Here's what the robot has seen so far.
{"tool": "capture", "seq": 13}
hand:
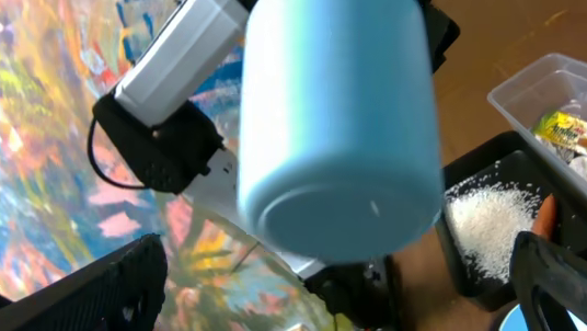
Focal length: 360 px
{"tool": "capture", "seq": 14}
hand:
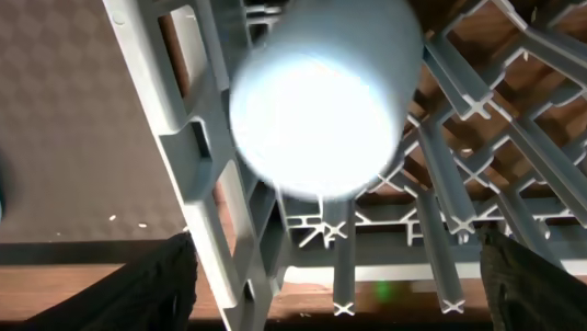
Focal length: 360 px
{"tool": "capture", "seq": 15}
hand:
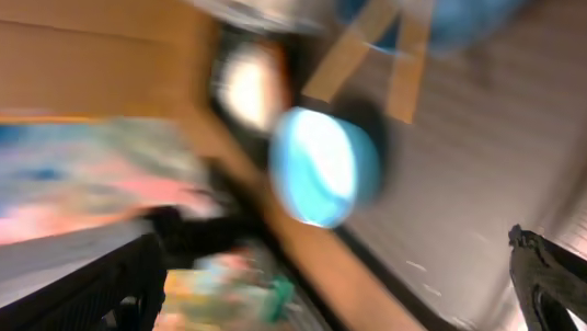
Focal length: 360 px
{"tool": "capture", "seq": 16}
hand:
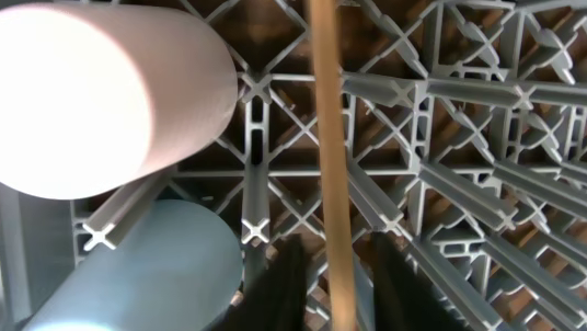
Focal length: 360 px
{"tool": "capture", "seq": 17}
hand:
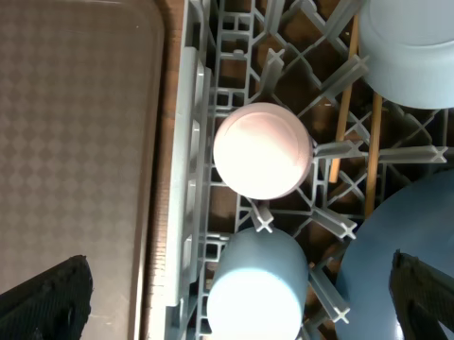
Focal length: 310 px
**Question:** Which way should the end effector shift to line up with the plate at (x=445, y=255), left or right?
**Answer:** right

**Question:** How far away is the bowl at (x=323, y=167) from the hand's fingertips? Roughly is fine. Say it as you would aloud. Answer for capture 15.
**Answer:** three hundred thirty-five millimetres

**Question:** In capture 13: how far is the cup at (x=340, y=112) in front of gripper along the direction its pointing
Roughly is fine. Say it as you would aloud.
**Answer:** eleven millimetres

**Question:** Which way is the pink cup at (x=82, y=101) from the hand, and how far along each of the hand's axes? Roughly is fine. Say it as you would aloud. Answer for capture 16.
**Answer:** left by seventy millimetres, up by thirty-eight millimetres, forward by twenty-one millimetres

